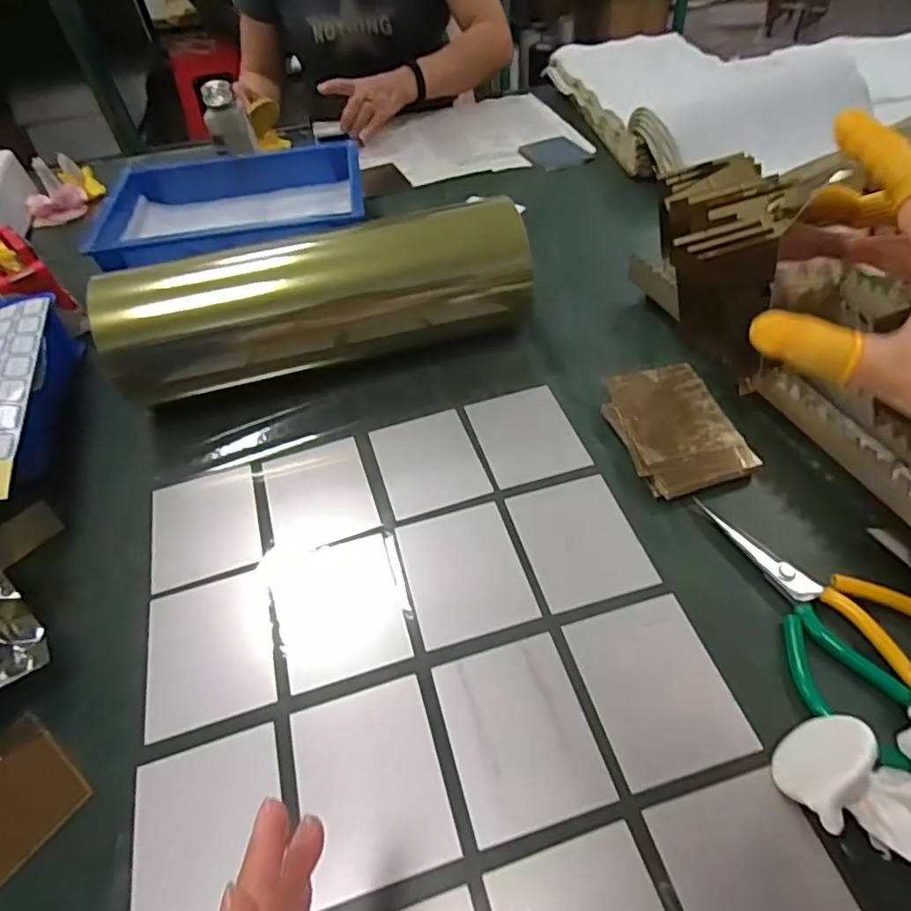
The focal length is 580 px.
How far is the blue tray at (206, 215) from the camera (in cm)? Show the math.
Endpoints: (84, 237), (363, 192)
Actual span ≈ 34.7 cm
Apparent span = √((363 - 84)² + (237 - 192)²) = 283 px
Distance = focal length × actual span / apparent span = 580 × 34.7 / 283 = 71.1 cm
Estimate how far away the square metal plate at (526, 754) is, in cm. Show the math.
Endpoints: (488, 650), (547, 827)
Actual span ≈ 10.9 cm
Apparent span = √((547 - 488)² + (827 - 650)²) = 187 px
Distance = focal length × actual span / apparent span = 580 × 10.9 / 187 = 33.8 cm
